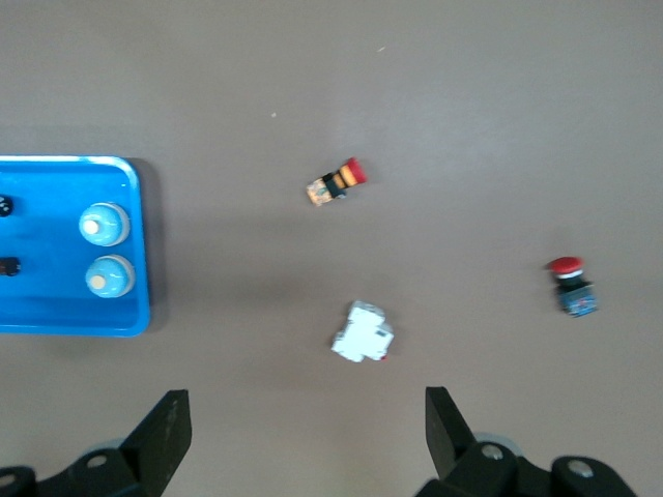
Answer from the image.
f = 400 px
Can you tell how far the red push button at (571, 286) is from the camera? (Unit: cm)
The camera is 54.6 centimetres from the red push button at (571, 286).

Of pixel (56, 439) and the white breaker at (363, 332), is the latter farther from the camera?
No

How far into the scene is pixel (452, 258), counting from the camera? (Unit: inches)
The camera is 22.5 inches from pixel (452, 258).

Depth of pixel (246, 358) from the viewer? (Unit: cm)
Its depth is about 62.0 centimetres.

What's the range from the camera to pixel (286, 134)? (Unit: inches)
I'd say 21.8 inches.

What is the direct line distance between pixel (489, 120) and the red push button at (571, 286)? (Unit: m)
It's about 0.253 metres.

